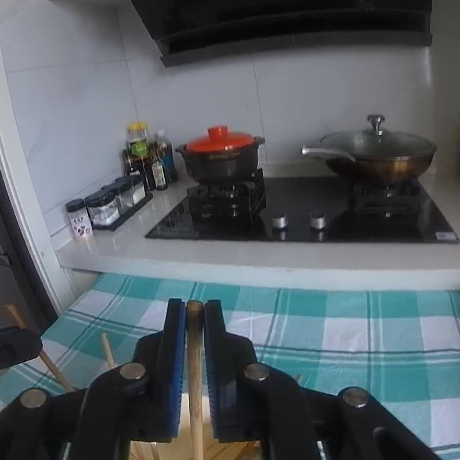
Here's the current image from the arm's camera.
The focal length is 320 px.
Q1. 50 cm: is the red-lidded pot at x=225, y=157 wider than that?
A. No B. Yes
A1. A

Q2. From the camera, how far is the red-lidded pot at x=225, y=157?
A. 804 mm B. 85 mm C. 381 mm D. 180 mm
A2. A

